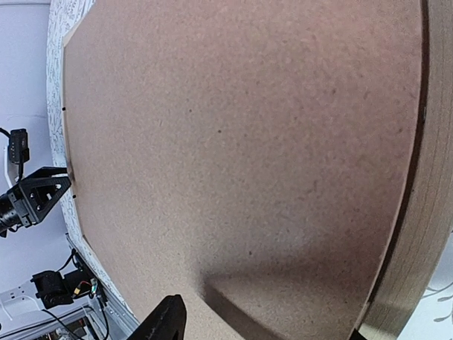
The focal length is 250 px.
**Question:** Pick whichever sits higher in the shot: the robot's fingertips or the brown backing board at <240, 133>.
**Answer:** the brown backing board at <240, 133>

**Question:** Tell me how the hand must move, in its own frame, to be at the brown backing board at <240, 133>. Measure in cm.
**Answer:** 0.1cm left; 6.5cm up; 1.8cm forward

